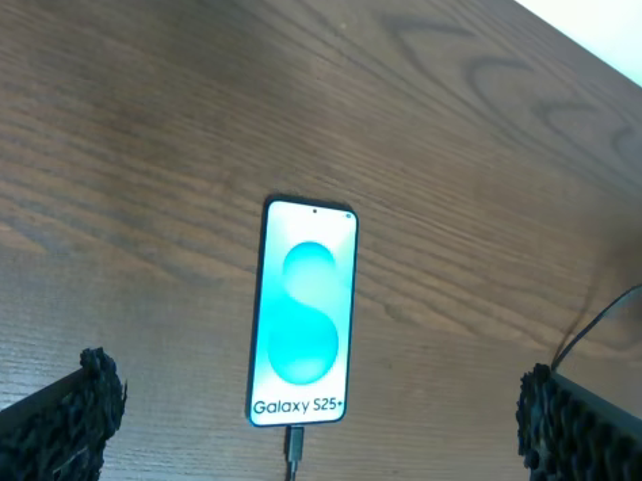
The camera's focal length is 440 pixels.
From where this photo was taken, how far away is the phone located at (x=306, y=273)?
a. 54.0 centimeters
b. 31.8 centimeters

b.

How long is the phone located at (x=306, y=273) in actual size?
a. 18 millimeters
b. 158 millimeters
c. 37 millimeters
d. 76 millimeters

b.

